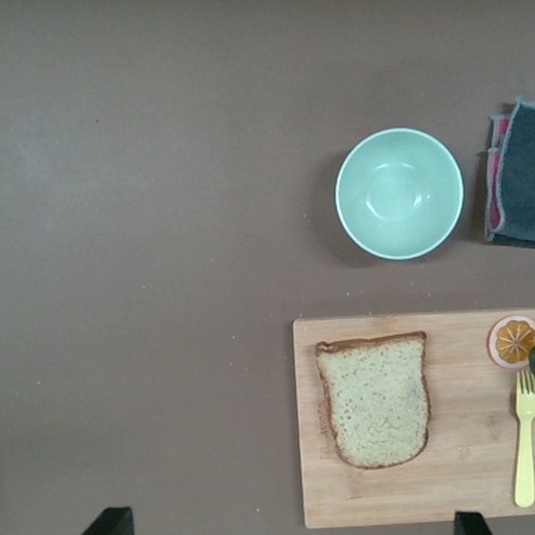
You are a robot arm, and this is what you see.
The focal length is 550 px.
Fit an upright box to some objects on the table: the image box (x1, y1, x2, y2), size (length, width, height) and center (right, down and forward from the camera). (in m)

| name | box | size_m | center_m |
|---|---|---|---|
| mint green bowl | [336, 128, 463, 260] | [0.118, 0.117, 0.047] | [0.127, -0.070, 0.534] |

